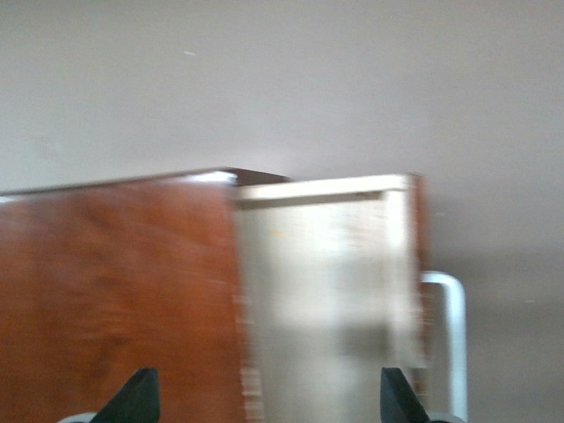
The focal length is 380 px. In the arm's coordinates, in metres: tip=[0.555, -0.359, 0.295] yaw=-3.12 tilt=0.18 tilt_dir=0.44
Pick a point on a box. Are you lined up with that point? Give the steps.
Box: pixel (105, 292)
Where the gripper would land: (313, 279)
Gap right in the image ≈ -0.146 m
Gap up in the image ≈ 0.006 m (as if seen from straight overhead; perspective puts the point's pixel below the landing spot)
Image right, in the arm's axes = (cos(yaw), sin(yaw)) = (cos(-3.12), sin(-3.12)) = (-1.000, -0.022)
Image up, in the arm's axes = (-sin(yaw), cos(yaw)) = (0.022, -1.000)
Move = gap right × image right + gap up × image up = -0.146 × (-1.000, -0.022) + 0.006 × (0.022, -1.000) = (0.146, -0.003) m
Goal = tip + move = (0.555, -0.359) + (0.146, -0.003) = (0.701, -0.362) m
Distance to move = √(0.146² + (-0.003)²) = 0.146 m
Lined up (within 0.02 m)? 0.146 ≥ 0.02, so no
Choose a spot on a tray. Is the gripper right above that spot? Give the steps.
Tray: pixel (320, 292)
Where the gripper would land: (313, 279)
Gap right in the image ≈ 0.006 m
Gap up in the image ≈ -0.012 m
Image right, in the arm's axes = (cos(yaw), sin(yaw)) = (cos(-3.12), sin(-3.12)) = (-1.000, -0.022)
Image up, in the arm's axes = (-sin(yaw), cos(yaw)) = (0.022, -1.000)
Move = gap right × image right + gap up × image up = 0.006 × (-1.000, -0.022) + (-0.012) × (0.022, -1.000) = (-0.006, 0.012) m
Goal = tip + move = (0.555, -0.359) + (-0.006, 0.012) = (0.549, -0.347) m
Distance to move = √((-0.006)² + 0.012²) = 0.013 m
Lined up (within 0.02 m)? 0.013 < 0.02, so yes
